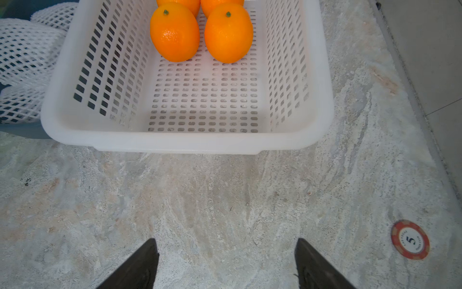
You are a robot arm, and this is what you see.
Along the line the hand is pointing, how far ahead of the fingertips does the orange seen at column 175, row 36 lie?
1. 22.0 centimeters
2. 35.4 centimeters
1
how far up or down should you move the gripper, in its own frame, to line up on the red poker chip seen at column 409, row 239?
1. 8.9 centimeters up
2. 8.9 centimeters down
2
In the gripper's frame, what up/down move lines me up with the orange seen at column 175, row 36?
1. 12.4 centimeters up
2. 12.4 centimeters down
1
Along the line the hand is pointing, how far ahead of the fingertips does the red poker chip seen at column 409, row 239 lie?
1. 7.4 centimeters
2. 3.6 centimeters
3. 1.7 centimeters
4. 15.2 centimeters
1
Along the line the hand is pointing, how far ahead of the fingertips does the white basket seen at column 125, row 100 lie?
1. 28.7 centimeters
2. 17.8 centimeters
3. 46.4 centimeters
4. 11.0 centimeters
2
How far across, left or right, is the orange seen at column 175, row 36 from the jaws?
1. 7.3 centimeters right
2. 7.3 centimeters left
2
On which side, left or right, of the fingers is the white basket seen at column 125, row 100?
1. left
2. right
1
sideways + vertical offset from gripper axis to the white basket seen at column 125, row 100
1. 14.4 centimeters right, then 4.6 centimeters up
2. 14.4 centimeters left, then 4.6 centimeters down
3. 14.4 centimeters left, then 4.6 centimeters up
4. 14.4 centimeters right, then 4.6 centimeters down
3
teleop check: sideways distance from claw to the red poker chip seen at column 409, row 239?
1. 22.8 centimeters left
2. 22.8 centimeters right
2
